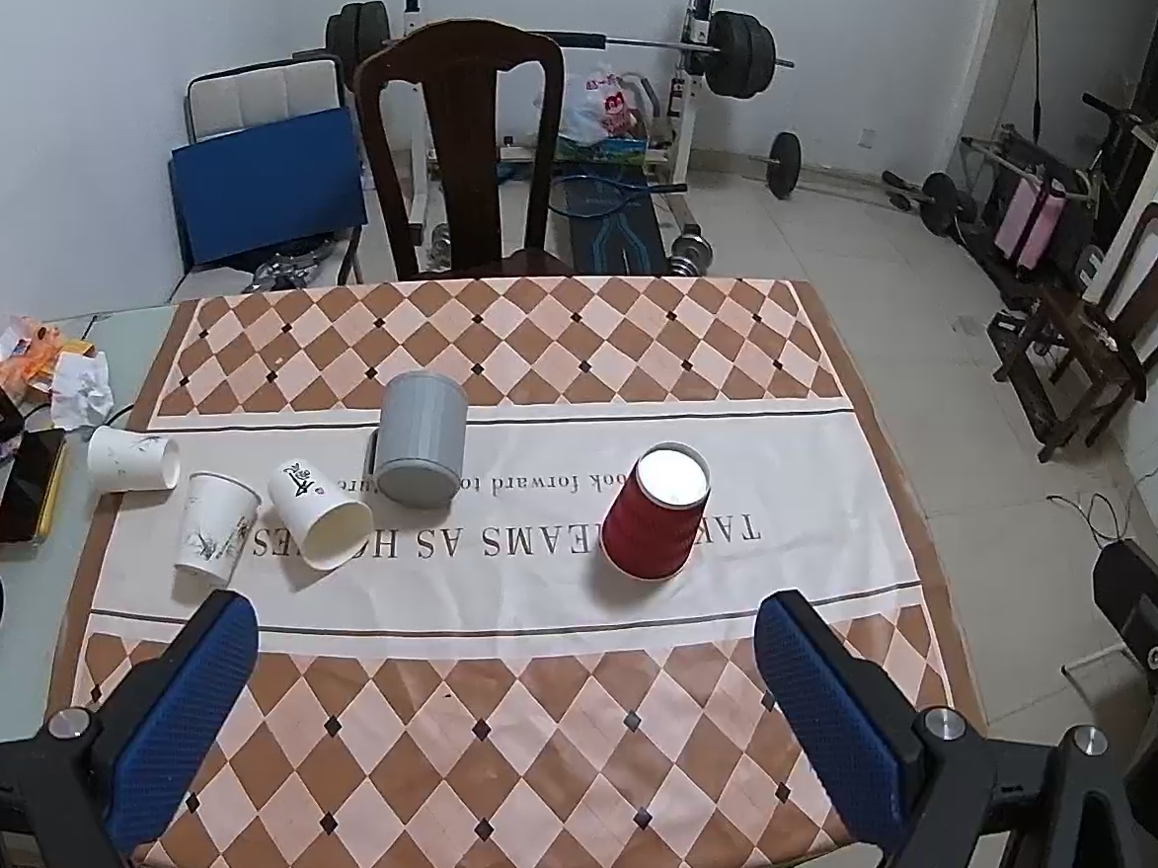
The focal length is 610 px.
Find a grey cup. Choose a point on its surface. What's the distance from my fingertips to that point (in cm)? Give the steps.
Where the fingertips would meet: pixel (496, 574), depth ≈ 13.1 cm
Grey cup: pixel (420, 454), depth ≈ 46.8 cm
Forward = object depth - fingertip depth = 46.8 - 13.1 = 33.7 cm
Right of the fingertips ≈ -6.0 cm
Down from the fingertips ≈ -0.5 cm
Distance = √(forward² + right² + down²) = √(33.7² + (-6.0)² + (-0.5)²) = 34.2 cm
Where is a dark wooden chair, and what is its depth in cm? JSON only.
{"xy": [462, 141], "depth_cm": 101.5}
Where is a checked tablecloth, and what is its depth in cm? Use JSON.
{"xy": [498, 716], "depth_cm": 39.5}
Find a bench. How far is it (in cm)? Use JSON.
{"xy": [706, 63], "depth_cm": 159.9}
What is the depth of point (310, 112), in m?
1.135
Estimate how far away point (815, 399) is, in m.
0.579
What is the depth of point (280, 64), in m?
1.093
